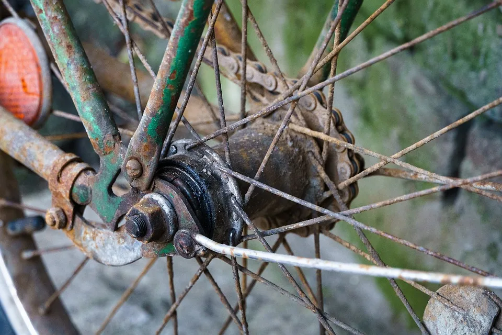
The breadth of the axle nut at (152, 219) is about 2.1 centimetres.
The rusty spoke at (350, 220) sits 30.9 centimetres from the camera.
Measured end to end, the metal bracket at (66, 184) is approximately 3.6 centimetres.
